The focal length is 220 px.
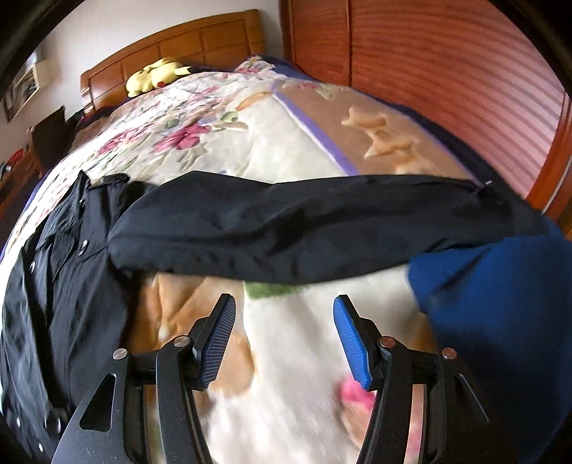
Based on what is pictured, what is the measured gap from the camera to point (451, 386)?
1.65 inches

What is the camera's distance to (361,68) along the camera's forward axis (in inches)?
16.55

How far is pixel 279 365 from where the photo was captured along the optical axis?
0.446ft

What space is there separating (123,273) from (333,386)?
21.9cm

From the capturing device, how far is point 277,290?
0.171 m

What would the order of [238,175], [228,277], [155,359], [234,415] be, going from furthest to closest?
1. [238,175]
2. [228,277]
3. [234,415]
4. [155,359]

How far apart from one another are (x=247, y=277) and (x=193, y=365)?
0.119 m

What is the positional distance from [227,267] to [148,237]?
92mm

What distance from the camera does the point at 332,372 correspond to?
129 mm

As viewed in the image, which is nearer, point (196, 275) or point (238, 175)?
point (196, 275)

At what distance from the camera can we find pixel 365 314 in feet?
0.491

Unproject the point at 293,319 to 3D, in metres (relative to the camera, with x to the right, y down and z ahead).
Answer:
(0.004, 0.061, 0.156)

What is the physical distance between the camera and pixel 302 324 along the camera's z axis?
15.3 cm

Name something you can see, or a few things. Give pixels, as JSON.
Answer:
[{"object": "blue garment", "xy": [501, 303]}]

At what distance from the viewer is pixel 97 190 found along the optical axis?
0.878 ft

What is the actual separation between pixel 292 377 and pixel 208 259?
0.119 metres

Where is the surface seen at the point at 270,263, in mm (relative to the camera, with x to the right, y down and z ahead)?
(-14, 21, 180)

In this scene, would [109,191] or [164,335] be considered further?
[109,191]
